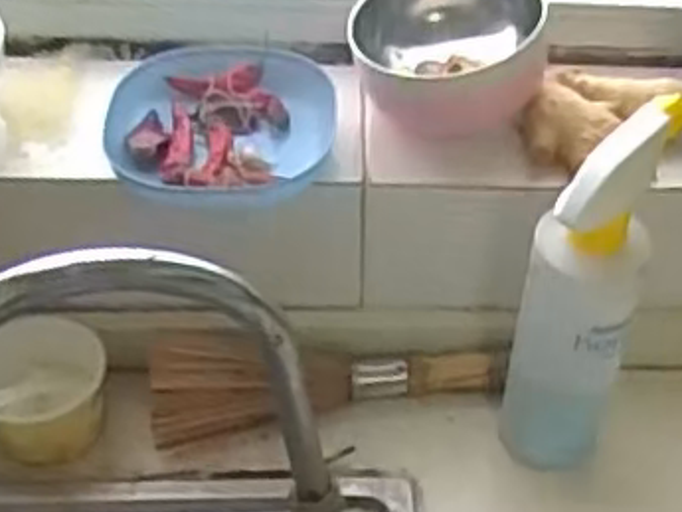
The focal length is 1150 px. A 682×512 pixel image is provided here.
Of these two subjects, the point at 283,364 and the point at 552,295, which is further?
the point at 552,295

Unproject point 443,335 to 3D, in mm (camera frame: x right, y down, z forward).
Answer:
(68, 52, 756)

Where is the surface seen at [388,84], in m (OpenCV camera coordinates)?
(0.029, -0.103, 0.698)

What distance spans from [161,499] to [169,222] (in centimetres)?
17.2

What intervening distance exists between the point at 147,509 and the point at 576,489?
0.892ft

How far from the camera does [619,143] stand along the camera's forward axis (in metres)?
0.580

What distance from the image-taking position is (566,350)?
0.637m

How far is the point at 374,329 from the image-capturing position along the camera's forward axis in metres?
0.749

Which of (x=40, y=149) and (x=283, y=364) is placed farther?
(x=40, y=149)

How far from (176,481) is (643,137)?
1.174ft

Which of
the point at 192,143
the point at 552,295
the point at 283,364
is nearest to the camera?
the point at 283,364

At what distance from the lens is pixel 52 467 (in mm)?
735

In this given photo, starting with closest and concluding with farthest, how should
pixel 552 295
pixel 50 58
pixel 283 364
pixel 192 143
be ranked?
1. pixel 283 364
2. pixel 552 295
3. pixel 192 143
4. pixel 50 58

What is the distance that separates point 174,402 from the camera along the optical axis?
72.6 cm

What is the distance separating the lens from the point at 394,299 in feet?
2.499

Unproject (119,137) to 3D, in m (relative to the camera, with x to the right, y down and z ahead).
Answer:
(-0.129, -0.069, 0.693)

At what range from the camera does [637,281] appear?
616 millimetres

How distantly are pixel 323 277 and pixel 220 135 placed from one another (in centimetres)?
11.2

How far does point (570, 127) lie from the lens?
69.8cm

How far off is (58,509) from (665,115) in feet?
1.420

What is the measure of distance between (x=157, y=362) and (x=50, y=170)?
13.5 centimetres

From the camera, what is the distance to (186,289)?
0.512 m
